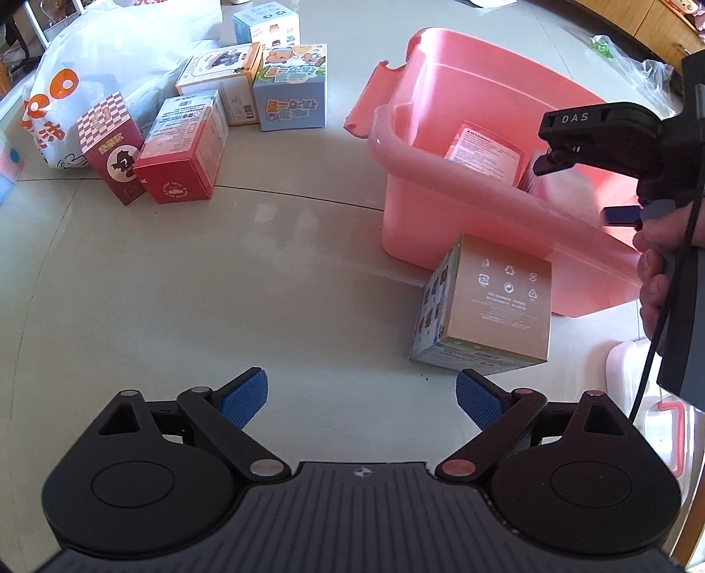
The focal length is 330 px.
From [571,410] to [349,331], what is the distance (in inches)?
8.46

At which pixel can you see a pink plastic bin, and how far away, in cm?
(466,220), 19.3 cm

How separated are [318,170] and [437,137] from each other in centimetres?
13.2

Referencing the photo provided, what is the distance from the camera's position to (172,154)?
25.2 centimetres

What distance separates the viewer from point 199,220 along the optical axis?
0.31 m

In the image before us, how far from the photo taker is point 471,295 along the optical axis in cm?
18.3

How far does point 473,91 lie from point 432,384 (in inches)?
10.80

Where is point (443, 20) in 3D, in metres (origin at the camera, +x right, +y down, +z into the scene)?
(0.174, -0.572, 0.492)

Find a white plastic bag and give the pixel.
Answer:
(88, 66)

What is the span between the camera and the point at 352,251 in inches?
12.06

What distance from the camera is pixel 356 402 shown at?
0.868 feet

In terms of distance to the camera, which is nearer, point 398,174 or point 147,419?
point 147,419

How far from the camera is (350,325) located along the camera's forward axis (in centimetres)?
28.5

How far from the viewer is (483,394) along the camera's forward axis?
4.42 inches

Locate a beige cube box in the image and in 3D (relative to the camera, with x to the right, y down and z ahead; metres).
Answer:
[489,308], at (0.075, 0.009, 0.181)

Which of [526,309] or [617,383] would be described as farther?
[617,383]

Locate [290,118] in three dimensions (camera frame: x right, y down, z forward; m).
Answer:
(-0.081, -0.201, 0.333)

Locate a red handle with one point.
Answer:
(680, 439)

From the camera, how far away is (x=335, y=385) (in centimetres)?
26.8

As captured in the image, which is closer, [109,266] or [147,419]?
[147,419]

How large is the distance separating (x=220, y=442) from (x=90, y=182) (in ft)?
1.52
